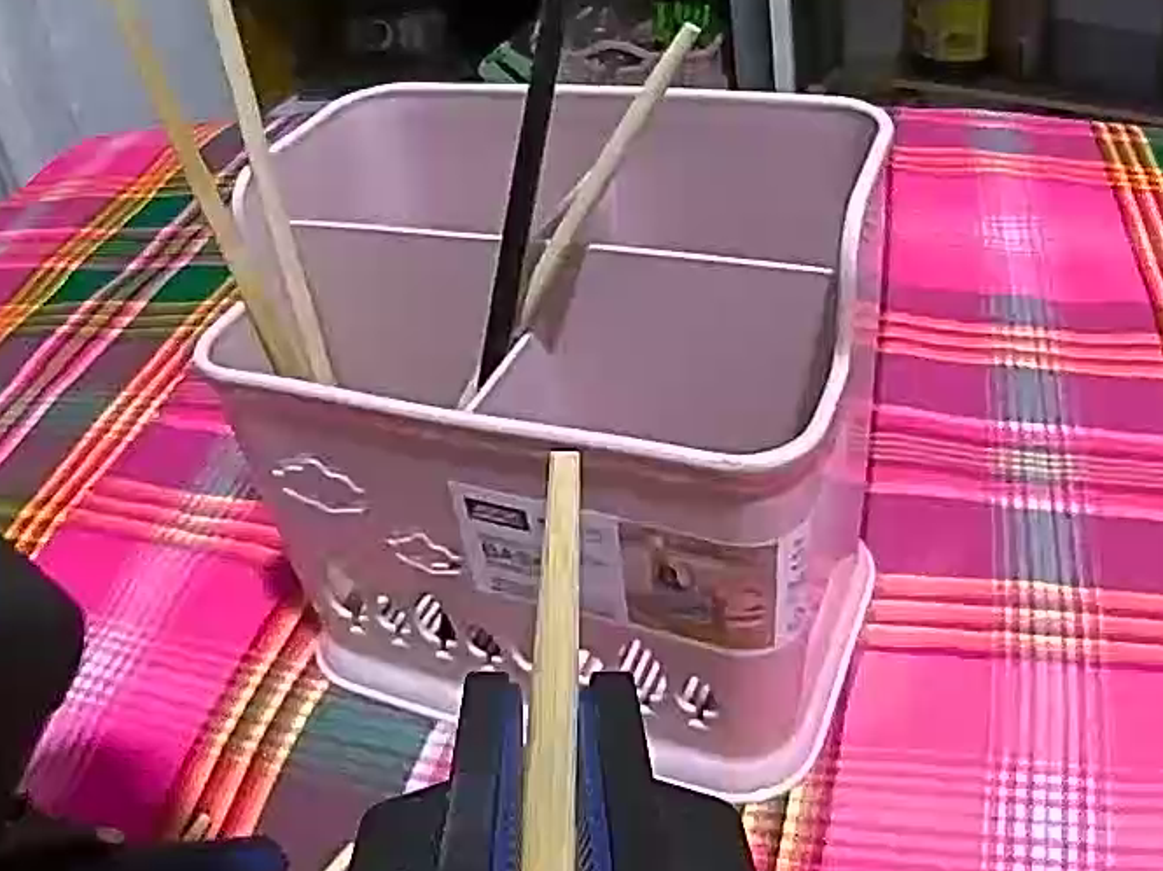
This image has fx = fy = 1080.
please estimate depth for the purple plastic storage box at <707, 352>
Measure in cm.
About 23.3 centimetres
